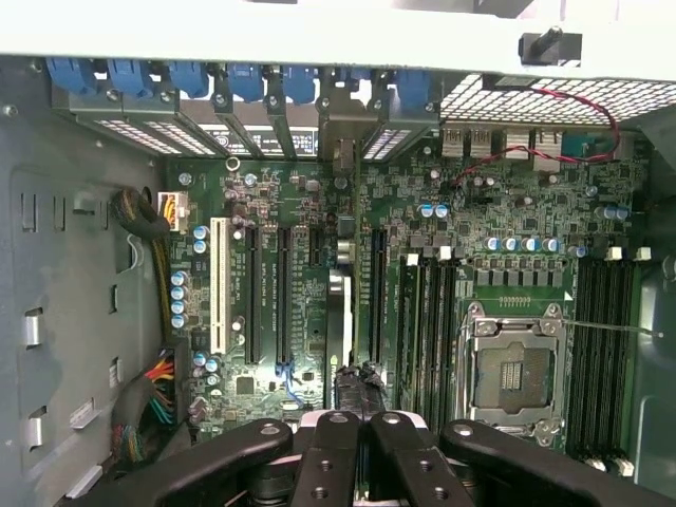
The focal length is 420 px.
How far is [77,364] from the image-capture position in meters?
0.181

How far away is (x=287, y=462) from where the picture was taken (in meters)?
0.094

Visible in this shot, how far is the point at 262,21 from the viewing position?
0.118 m

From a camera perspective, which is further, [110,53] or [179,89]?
[179,89]

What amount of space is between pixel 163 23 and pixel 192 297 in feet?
0.607

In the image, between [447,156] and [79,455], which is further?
[447,156]

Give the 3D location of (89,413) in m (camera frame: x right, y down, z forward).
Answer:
(-0.115, 0.072, 0.190)

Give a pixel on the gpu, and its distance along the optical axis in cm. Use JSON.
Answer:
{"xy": [342, 316], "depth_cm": 20.7}

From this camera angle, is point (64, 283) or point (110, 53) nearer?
point (110, 53)

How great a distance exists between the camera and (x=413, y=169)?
27.3 cm

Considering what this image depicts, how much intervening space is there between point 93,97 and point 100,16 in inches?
1.90

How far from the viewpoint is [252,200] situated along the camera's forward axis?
27.0cm

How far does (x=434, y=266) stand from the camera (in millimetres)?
273

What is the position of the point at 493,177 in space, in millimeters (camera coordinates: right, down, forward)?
(104, -53, 275)

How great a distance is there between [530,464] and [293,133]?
0.166 meters

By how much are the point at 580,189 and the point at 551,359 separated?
0.388ft

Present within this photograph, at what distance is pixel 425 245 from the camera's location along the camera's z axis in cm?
27.5

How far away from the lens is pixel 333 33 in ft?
0.392
